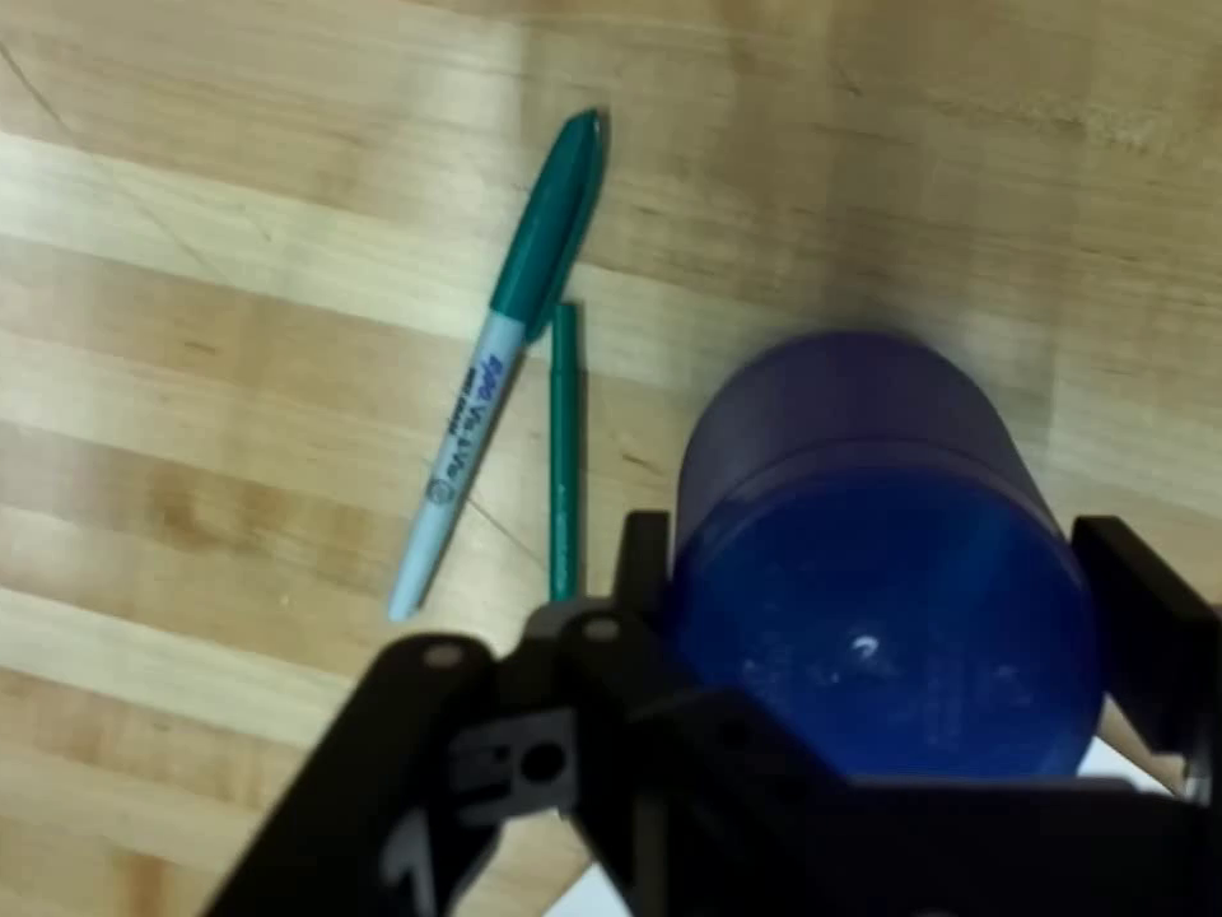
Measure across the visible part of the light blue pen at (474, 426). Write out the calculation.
True size: about 14.4 cm
Edge pixels: (400, 621), (596, 111)
Apparent size = sqrt((596 - 400)^2 + (621 - 111)^2) = 546 px
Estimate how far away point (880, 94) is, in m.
0.216
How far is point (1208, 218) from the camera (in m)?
0.215
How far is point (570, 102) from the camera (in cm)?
22.4
